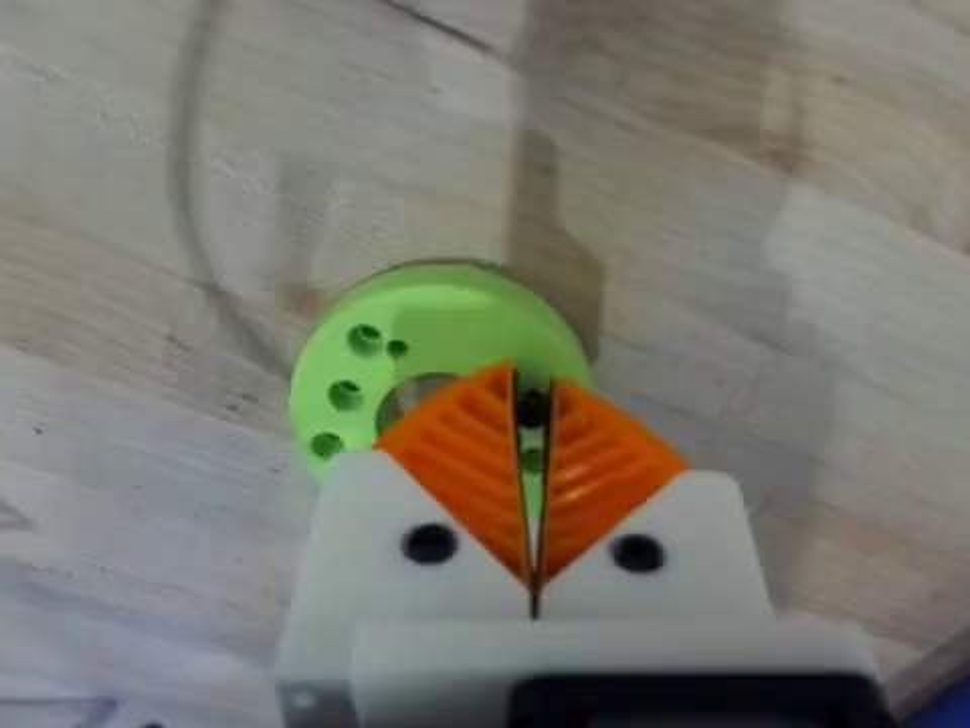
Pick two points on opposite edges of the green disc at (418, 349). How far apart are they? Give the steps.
Real size ≈ 7.6 cm
Edge pixels: (291, 389), (552, 308)
Apparent size = √((552 − 291)² + (389 − 308)²) = 273 px
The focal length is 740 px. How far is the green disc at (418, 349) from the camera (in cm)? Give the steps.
Distance = focal length × real size / apparent size = 740 × 7.6 / 273 = 20.6 cm
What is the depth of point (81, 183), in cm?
20.1
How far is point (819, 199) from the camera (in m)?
0.20
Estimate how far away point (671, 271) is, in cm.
20.9
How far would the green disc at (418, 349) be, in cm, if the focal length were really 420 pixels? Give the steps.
Distance = focal length × real size / apparent size = 420 × 7.6 / 273 = 11.7 cm
